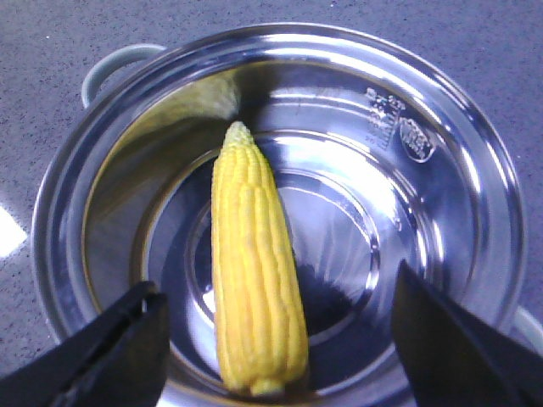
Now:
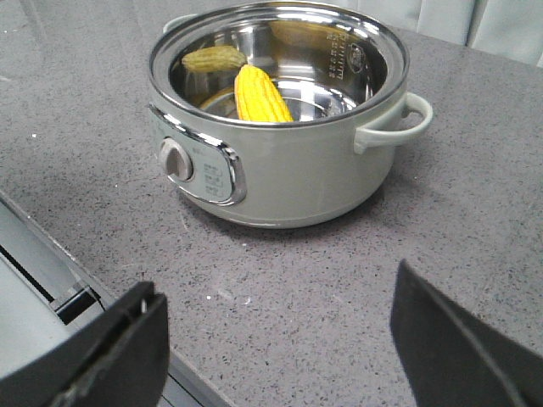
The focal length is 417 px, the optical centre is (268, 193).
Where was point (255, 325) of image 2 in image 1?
out of view
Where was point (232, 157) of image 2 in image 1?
out of view
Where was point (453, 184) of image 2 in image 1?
out of view
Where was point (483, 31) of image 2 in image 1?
out of view
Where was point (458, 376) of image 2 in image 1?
on the gripper
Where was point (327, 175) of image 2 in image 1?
out of view
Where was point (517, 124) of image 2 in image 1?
out of view
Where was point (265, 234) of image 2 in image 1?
out of view
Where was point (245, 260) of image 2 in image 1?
out of view
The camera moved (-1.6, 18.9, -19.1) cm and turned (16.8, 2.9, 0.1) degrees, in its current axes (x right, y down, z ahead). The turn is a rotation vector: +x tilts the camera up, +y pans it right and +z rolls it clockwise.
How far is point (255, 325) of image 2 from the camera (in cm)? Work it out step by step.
Match in image 1: out of view, so can't triangulate
Estimated depth ≈ 33.8 cm
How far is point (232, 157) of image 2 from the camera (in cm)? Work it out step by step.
Match in image 1: out of view, so can't triangulate
Estimated depth ≈ 32.5 cm
